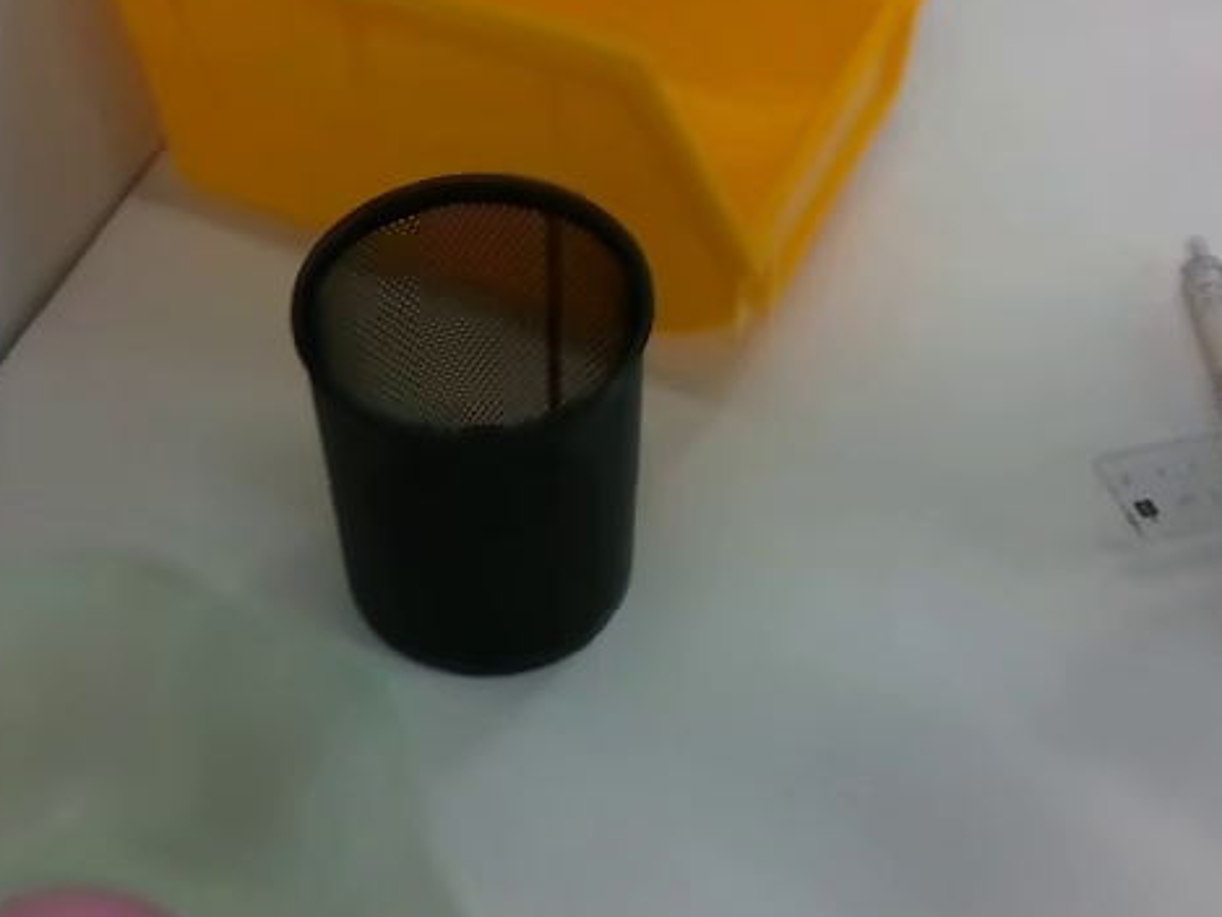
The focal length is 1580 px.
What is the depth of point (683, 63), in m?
0.536
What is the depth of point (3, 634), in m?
0.388
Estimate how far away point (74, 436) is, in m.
0.482
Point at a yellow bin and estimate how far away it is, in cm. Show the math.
Pixel: (655, 14)
Edge pixels: (149, 74), (900, 74)
Apparent size = 900 - 149 = 751 px
True size ≈ 23.3 cm
Distance from the camera = focal length * true size / apparent size = 1580 * 23.3 / 751 = 49.0 cm
